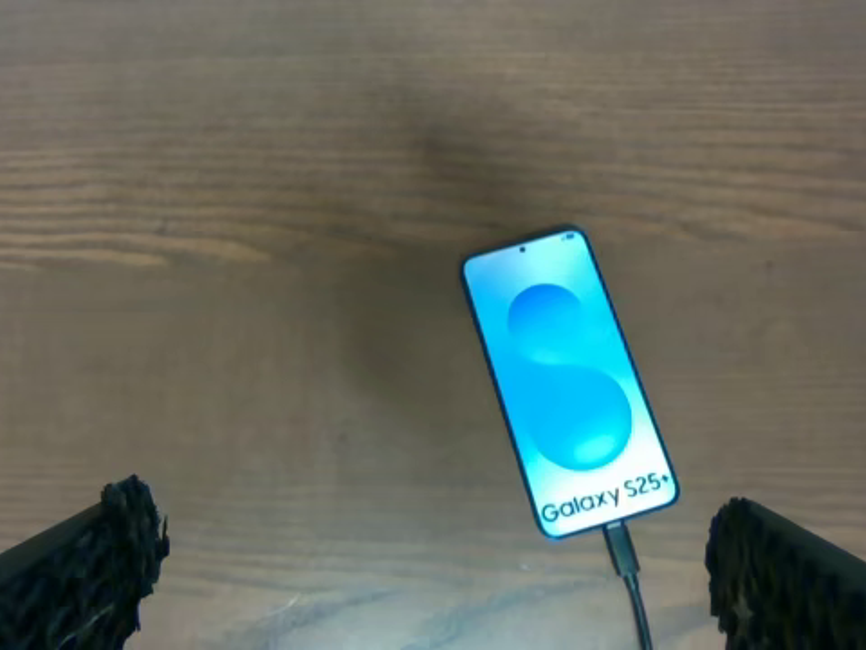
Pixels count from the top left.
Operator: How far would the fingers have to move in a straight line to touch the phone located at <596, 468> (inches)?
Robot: roughly 9in
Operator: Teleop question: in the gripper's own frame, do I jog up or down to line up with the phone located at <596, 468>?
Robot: down
